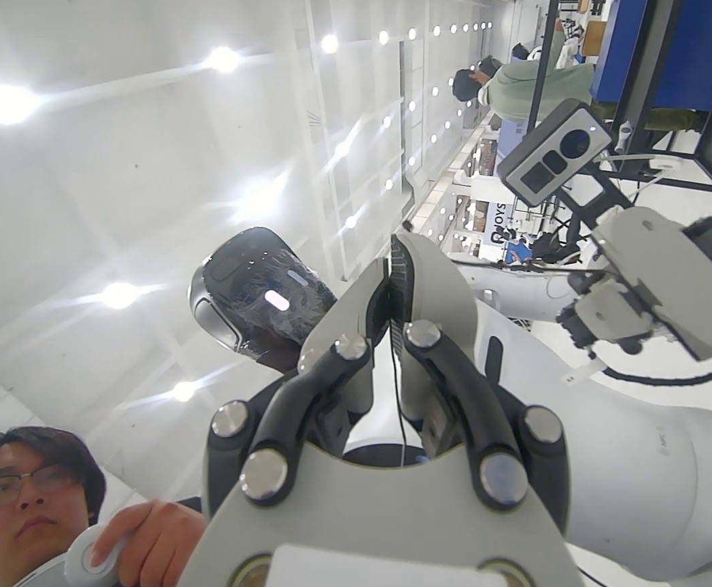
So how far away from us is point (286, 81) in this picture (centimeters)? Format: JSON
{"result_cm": 389.3}

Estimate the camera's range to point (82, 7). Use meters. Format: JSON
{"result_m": 2.392}

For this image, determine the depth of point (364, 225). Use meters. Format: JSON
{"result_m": 6.077}

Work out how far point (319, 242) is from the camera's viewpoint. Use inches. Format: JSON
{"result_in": 200.5}

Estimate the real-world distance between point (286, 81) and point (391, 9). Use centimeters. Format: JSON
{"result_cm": 286.4}

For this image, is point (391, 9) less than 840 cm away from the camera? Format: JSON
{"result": true}

